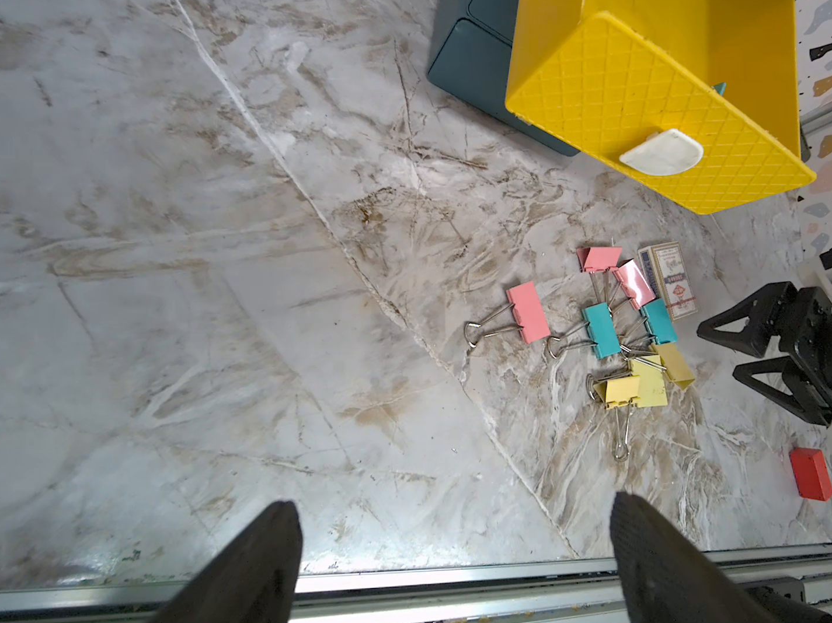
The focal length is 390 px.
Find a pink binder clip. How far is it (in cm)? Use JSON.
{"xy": [629, 275], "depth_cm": 44.7}
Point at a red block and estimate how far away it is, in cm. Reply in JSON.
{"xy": [808, 459], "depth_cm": 54.2}
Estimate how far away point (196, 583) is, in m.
0.070
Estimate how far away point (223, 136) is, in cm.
27.9
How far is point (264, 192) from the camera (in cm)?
28.5
